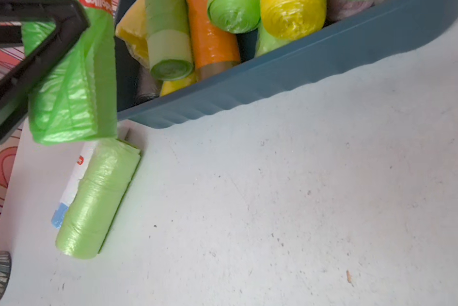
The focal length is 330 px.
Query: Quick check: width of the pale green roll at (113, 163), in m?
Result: 0.049
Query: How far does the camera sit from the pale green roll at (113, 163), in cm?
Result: 37.5
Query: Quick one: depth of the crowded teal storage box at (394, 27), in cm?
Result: 19.4
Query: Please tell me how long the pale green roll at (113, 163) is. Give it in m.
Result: 0.136
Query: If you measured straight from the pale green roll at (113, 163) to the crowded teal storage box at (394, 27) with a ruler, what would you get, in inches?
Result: 12.0
